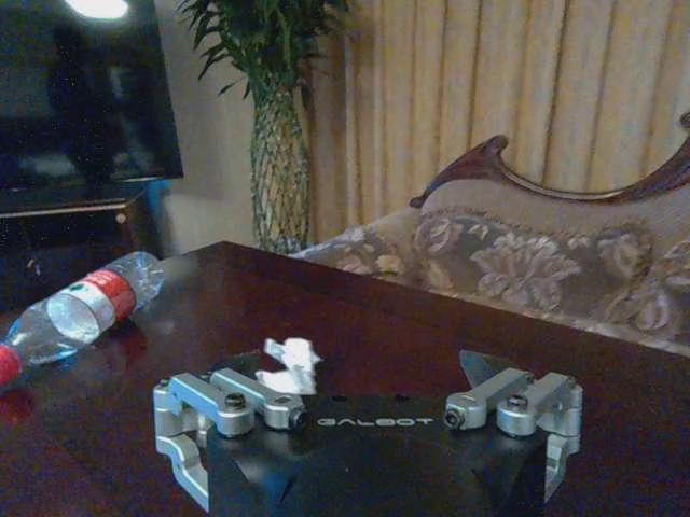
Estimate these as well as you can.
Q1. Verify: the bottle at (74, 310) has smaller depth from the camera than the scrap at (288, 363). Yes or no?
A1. No.

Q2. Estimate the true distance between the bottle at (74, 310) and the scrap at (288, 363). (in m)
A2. About 0.24m.

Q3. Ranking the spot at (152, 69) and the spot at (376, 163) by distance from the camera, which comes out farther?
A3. The spot at (376, 163).

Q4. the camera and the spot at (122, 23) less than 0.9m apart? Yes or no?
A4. No.

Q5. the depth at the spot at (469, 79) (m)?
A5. About 2.02m.

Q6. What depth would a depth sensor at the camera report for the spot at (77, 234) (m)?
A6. About 2.08m.

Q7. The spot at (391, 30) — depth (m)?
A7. About 2.17m.

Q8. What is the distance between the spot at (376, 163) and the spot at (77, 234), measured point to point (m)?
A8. About 1.62m.

